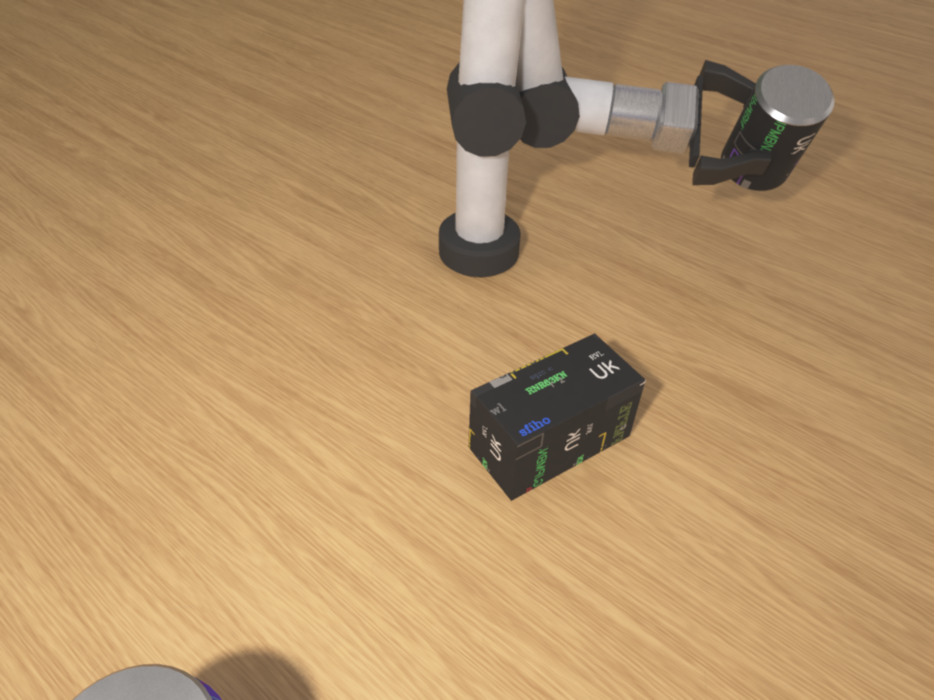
Work out whether the box at (553,414) or the point at (779,150) is the more distant one. Answer: the point at (779,150)
Figure out whether the point at (342,481) or the point at (599,144) is nearer the camera. Answer: the point at (342,481)
Q: distance between the point at (342,481) and the can at (780,122) in centimeters? Answer: 51.3 cm
